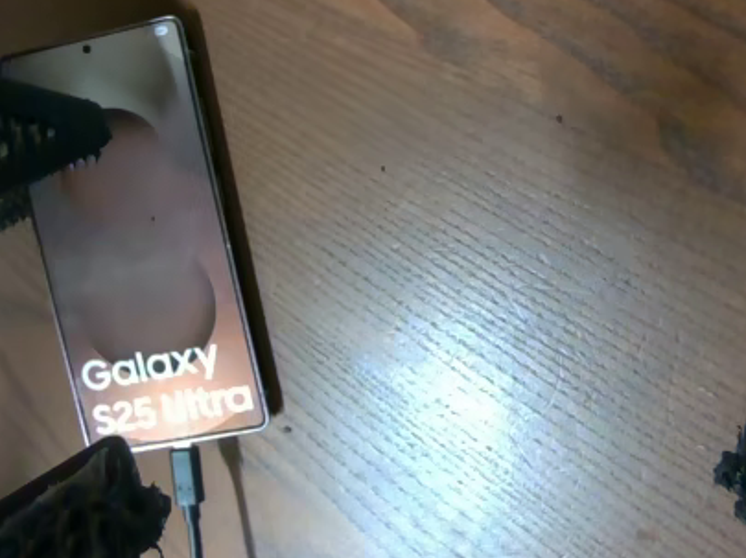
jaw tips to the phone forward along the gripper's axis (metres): 0.141
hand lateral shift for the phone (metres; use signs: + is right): -0.112
